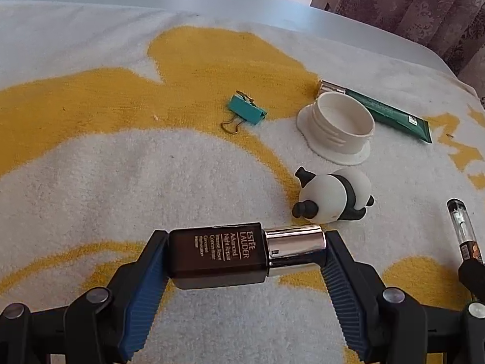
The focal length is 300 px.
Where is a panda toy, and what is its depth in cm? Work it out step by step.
Position in the image: (340, 194)
Opposite edges: (332, 172), (332, 221)
Size in the image = 221 - 172 = 49 px
True size ≈ 2.7 cm
Distance = focal length * true size / size in the image = 300 * 2.7 / 49 = 16.5 cm
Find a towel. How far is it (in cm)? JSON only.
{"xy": [24, 160], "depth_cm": 15.0}
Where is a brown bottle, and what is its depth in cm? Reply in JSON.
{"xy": [240, 254], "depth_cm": 10.3}
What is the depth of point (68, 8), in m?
0.28
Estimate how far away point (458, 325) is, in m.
0.06
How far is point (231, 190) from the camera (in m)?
0.18
